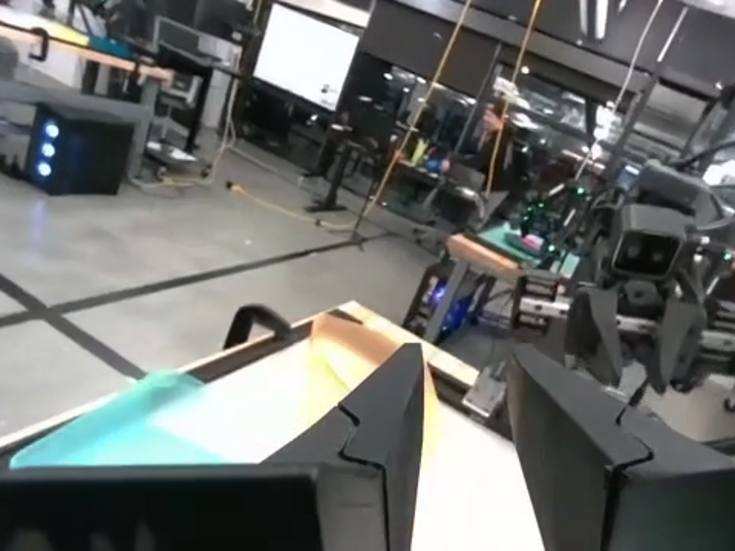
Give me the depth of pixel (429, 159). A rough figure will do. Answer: The range from the camera to pixel (429, 159) is 440 centimeters.
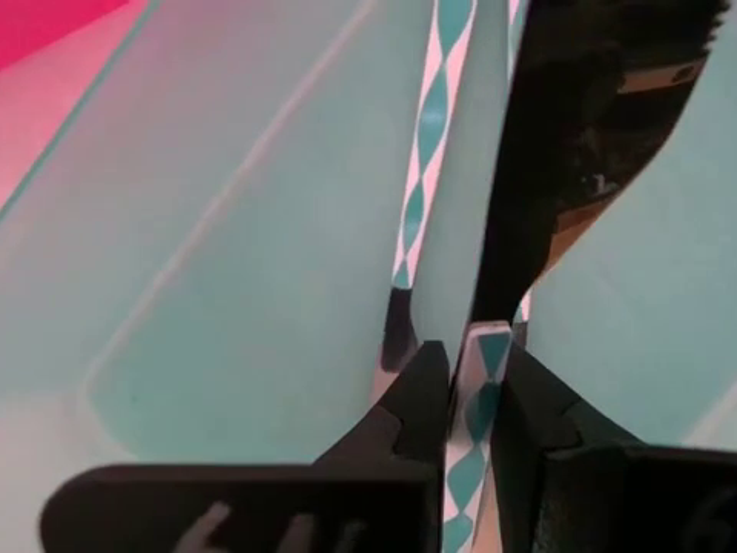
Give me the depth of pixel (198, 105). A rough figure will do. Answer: The range from the camera to pixel (198, 105) is 17 centimeters.
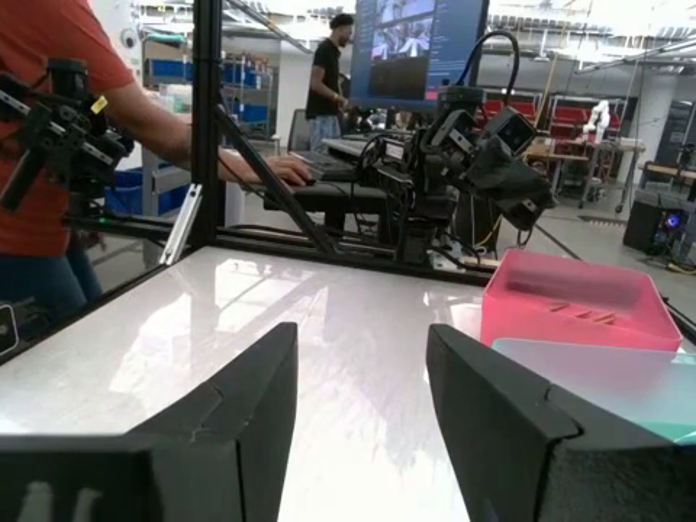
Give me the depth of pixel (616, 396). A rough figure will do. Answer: The range from the camera to pixel (616, 396) is 44 centimeters.
